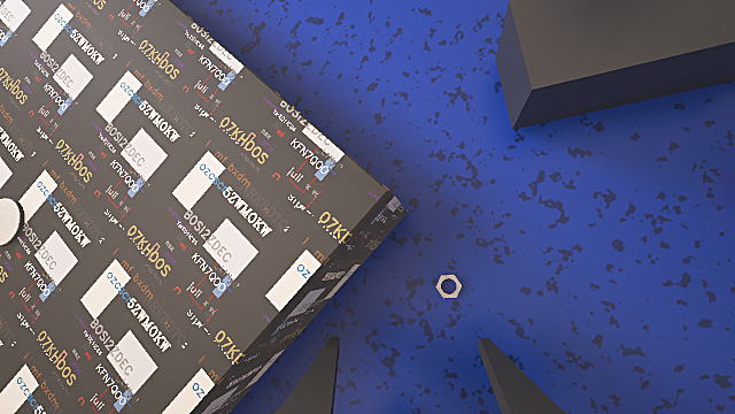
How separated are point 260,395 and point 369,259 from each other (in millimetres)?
83

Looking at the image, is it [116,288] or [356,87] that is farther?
[356,87]

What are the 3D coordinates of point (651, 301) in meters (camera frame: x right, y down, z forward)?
(0.113, 0.038, 0.144)

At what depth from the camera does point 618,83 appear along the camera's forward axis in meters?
0.13

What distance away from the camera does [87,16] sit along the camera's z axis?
15.6cm

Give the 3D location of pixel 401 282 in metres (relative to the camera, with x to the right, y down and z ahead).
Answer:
(0.016, 0.034, 0.166)

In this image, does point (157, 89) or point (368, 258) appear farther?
point (368, 258)

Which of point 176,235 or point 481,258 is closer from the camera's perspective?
point 176,235

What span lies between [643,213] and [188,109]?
0.19 meters

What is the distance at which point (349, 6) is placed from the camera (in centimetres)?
19.2

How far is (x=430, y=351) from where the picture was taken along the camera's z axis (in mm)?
159

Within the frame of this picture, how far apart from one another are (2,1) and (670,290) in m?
0.32

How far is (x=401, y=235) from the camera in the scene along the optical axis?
0.17m

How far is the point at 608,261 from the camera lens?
149 mm

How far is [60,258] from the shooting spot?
0.14m

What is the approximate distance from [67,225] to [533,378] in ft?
0.65

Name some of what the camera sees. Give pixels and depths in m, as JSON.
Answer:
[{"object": "nut", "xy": [448, 294], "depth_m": 0.156}, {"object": "block", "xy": [609, 53], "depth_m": 0.123}, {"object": "coin", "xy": [10, 221], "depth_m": 0.146}, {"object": "box", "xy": [160, 213], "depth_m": 0.134}]

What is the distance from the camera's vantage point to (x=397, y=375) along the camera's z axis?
0.16 metres
